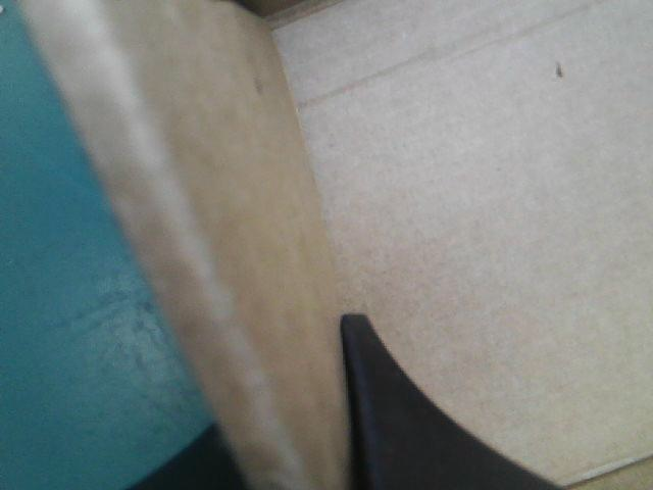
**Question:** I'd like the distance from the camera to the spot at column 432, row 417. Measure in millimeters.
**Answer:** The depth is 75 millimeters.

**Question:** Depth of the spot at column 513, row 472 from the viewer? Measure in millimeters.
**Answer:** Its depth is about 60 millimeters.

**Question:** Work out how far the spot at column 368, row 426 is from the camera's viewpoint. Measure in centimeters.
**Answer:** The spot at column 368, row 426 sits about 7.3 centimeters away.

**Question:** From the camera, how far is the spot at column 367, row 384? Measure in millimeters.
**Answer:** 85 millimeters.

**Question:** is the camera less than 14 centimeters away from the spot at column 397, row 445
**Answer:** yes

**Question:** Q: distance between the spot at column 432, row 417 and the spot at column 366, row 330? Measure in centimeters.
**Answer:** The distance is about 3.3 centimeters.

